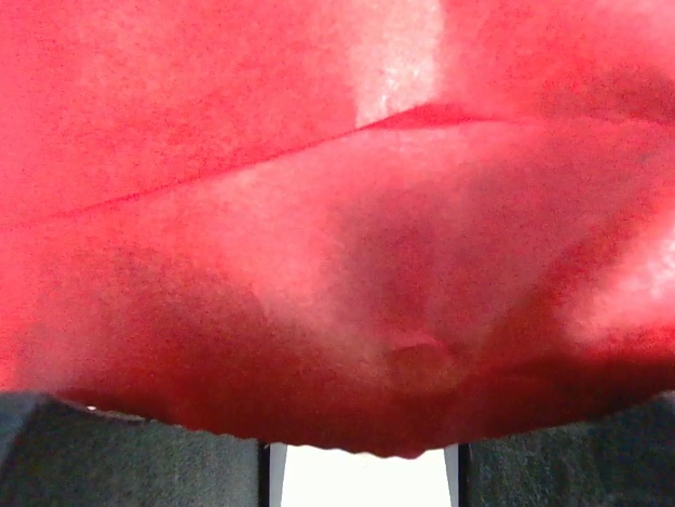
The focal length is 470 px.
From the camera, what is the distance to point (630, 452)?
3.0cm

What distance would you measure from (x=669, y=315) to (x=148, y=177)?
6.1 cm

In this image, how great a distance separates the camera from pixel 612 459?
0.098 feet

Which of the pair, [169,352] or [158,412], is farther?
[169,352]

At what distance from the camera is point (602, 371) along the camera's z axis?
2.03 inches

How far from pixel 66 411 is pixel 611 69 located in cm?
5.8

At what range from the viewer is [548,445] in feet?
0.102

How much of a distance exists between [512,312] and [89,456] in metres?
0.042

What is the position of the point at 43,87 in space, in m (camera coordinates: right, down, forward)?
(-0.032, -0.018, 0.053)

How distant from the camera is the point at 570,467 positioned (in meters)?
0.030

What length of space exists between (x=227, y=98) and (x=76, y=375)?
0.039 meters

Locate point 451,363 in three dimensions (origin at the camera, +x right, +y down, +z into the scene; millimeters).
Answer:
(14, 13, 54)

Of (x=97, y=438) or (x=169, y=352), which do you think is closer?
(x=97, y=438)

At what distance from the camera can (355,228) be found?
0.052 metres

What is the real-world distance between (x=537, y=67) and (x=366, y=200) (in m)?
0.023

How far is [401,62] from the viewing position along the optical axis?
0.049 metres

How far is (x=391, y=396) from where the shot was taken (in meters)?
0.056

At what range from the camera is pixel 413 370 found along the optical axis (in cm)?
5.6

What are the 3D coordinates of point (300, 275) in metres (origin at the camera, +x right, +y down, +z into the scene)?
(-0.004, 0.002, 0.054)
